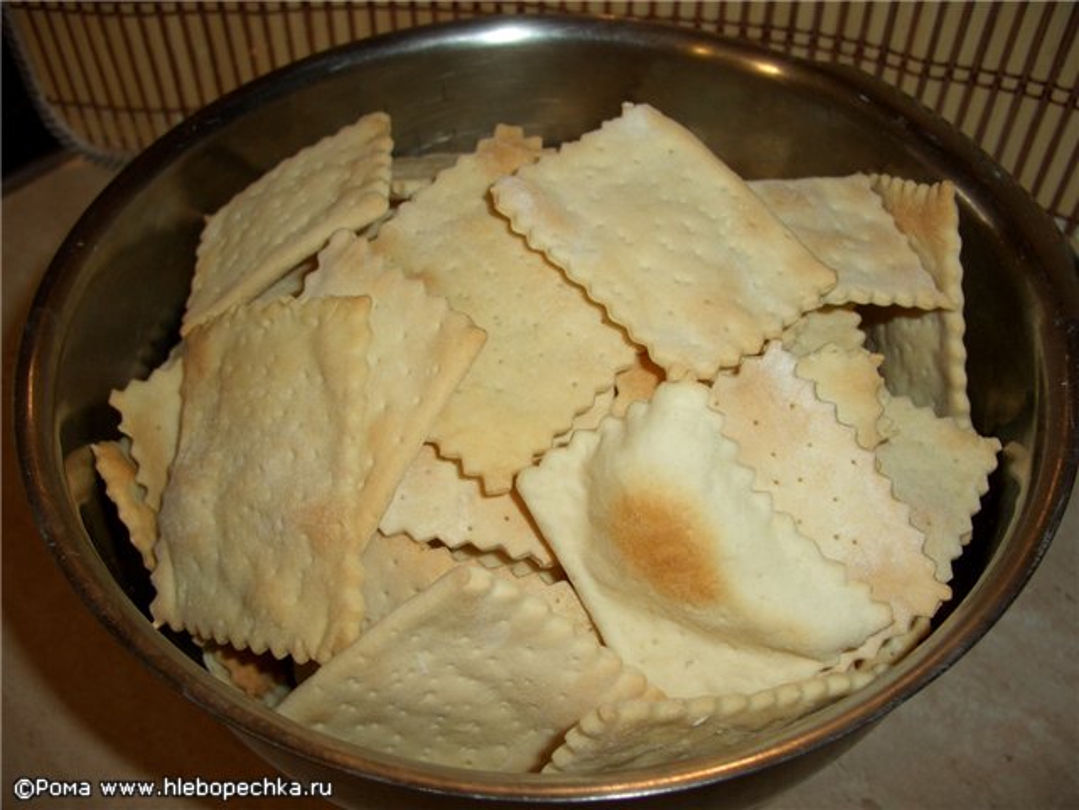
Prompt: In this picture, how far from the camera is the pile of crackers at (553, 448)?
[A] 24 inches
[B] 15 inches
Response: B

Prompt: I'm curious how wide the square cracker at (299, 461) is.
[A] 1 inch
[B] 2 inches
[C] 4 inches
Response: B

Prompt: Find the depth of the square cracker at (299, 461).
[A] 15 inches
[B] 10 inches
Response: A

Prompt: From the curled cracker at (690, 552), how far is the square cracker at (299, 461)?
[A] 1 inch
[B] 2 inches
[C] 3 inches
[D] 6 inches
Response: C

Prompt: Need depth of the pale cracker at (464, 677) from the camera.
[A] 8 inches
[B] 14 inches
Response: B

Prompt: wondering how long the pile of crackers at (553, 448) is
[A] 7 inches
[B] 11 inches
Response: A

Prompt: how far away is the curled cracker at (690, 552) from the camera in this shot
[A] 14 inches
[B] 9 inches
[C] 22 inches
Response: A

